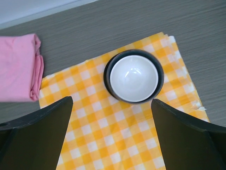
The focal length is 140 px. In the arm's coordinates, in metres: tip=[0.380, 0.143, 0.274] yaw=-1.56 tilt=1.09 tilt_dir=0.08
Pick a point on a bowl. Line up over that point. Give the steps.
Bowl: at (134, 75)
Spot straight below the gripper: (124, 109)
Error right in the image ≈ 0.029 m
Error up in the image ≈ 0.088 m
Image right, in the arm's axes = (cos(yaw), sin(yaw)) = (cos(-1.56), sin(-1.56)) = (0.011, -1.000)
Image up, in the arm's axes = (-sin(yaw), cos(yaw)) = (1.000, 0.011)
Move = error right * image right + error up * image up = 0.029 * (0.011, -1.000) + 0.088 * (1.000, 0.011) = (0.088, -0.028) m
Goal = tip + move = (0.380, 0.143) + (0.088, -0.028) = (0.468, 0.115) m
Length of the move = sqrt(0.088^2 + (-0.028)^2) = 0.092 m
Lined up before moving (within 0.02 m)? 0.092 >= 0.02, so no
